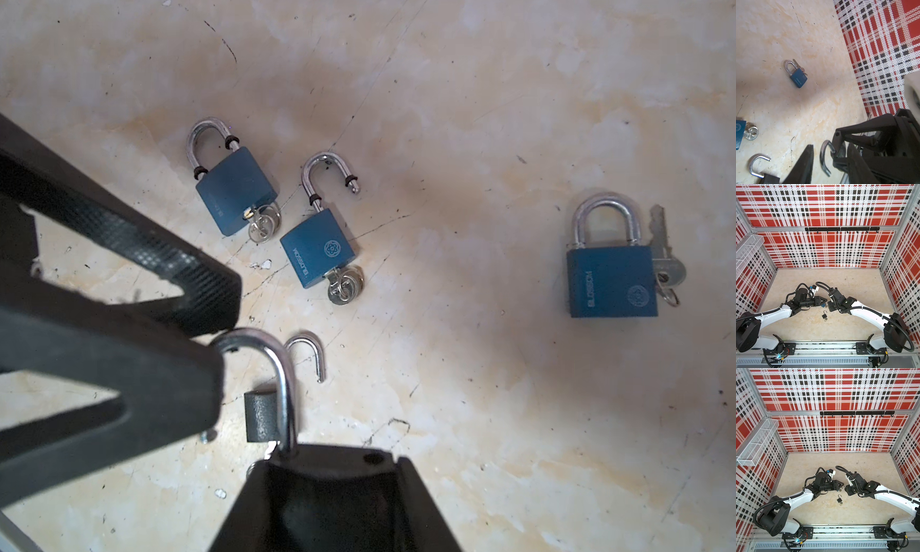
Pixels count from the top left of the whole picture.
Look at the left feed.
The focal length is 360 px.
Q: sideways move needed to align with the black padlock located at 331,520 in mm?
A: 2 mm to the right
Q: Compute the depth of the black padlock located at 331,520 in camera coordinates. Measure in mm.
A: roughly 83 mm
